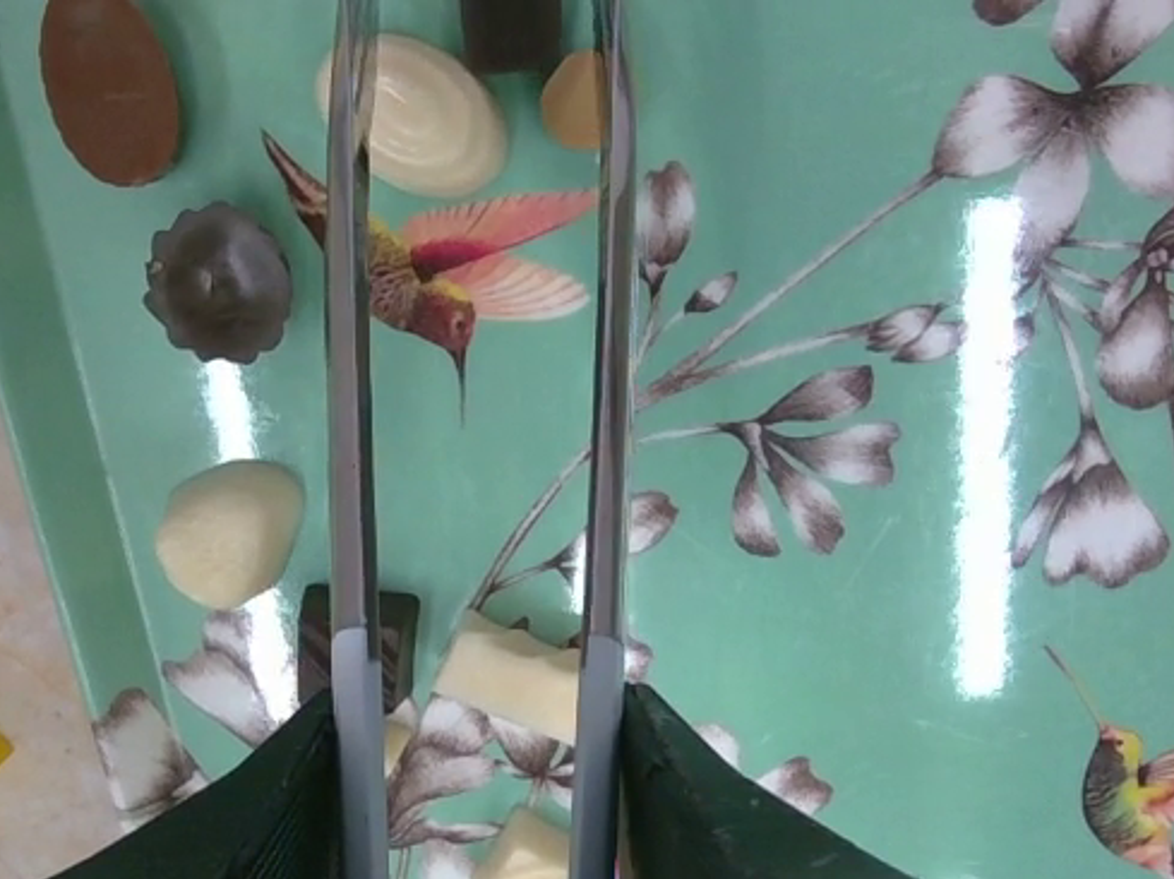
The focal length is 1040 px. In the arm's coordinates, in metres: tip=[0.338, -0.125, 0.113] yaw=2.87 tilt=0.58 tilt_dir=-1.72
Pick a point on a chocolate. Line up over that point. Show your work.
Chocolate: at (404, 654)
Going straight down, the gripper lands at: (513, 547)
Gap right in the image ≈ -0.023 m
Gap up in the image ≈ -0.024 m
Image right, in the arm's axes = (cos(yaw), sin(yaw)) = (cos(2.87), sin(2.87)) = (-0.963, 0.268)
Image up, in the arm's axes = (-sin(yaw), cos(yaw)) = (-0.268, -0.963)
Move = gap right × image right + gap up × image up = -0.023 × (-0.963, 0.268) + (-0.024) × (-0.268, -0.963) = (0.029, 0.017) m
Target = tip + move = (0.338, -0.125) + (0.029, 0.017) = (0.367, -0.108) m
Length of the move = √(0.029² + 0.017²) = 0.034 m
Lined up before the move (within 0.02 m)? 0.034 ≥ 0.02, so no
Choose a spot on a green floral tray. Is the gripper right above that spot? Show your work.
Green floral tray: at (1062, 397)
Going straight down, the gripper lands at: (513, 547)
Gap right in the image ≈ 0.115 m
Gap up in the image ≈ 0.036 m
Image right, in the arm's axes = (cos(yaw), sin(yaw)) = (cos(2.87), sin(2.87)) = (-0.963, 0.268)
Image up, in the arm's axes = (-sin(yaw), cos(yaw)) = (-0.268, -0.963)
Move = gap right × image right + gap up × image up = 0.115 × (-0.963, 0.268) + 0.036 × (-0.268, -0.963) = (-0.120, -0.004) m
Target = tip + move = (0.338, -0.125) + (-0.120, -0.004) = (0.218, -0.129) m
Length of the move = √((-0.120)² + (-0.004)²) = 0.120 m
Lined up (within 0.02 m)? 0.120 ≥ 0.02, so no
